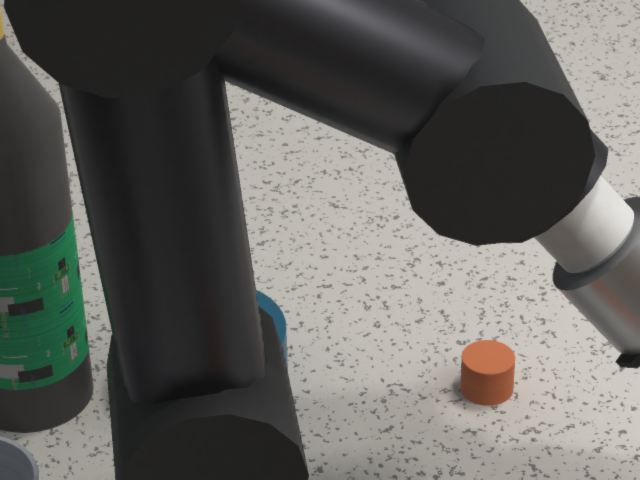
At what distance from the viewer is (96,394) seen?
1.29 metres

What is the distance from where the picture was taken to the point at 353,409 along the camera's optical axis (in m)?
1.27

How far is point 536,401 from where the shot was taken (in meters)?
1.27

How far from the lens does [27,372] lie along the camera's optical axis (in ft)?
4.02

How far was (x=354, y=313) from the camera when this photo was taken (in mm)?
1361

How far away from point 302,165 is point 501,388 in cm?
34.3

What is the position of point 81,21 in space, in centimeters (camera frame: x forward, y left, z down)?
(83.2, 11.1, -10.2)

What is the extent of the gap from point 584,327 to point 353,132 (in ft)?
1.37

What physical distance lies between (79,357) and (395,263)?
0.29m

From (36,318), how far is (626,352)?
0.40 metres

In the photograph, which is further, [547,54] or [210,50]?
[547,54]

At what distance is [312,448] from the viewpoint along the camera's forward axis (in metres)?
1.24

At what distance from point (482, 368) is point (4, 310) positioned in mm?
335

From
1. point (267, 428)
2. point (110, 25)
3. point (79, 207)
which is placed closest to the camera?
point (110, 25)

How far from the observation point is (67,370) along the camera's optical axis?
1243 mm

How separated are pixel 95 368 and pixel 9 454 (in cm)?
21.7

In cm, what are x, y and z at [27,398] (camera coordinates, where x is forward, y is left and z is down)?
(123.9, 20.3, 11.0)

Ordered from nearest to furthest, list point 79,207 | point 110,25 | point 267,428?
point 110,25
point 267,428
point 79,207

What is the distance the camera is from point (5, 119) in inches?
44.12

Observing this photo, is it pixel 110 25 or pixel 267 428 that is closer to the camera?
pixel 110 25

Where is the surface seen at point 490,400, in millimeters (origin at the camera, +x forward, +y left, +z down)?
(1269, -121, 114)

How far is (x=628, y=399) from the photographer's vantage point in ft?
4.18

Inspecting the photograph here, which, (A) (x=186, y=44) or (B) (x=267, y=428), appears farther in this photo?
(B) (x=267, y=428)
